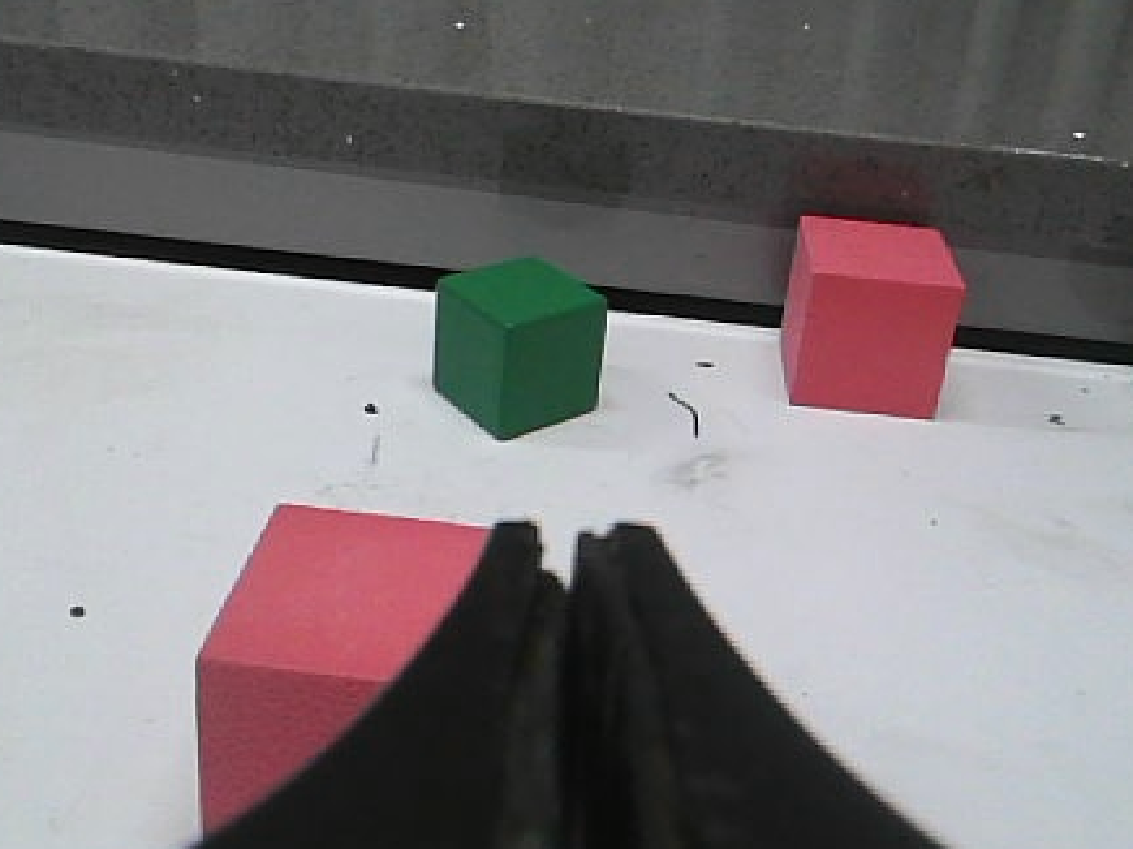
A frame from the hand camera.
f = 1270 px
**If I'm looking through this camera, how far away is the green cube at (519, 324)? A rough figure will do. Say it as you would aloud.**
four hundred sixty millimetres

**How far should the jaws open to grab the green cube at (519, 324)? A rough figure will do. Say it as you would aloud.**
sixty-four millimetres

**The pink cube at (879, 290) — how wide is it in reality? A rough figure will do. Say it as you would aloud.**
sixty-nine millimetres

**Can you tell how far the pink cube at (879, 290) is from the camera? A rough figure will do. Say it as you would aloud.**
four hundred ninety-six millimetres

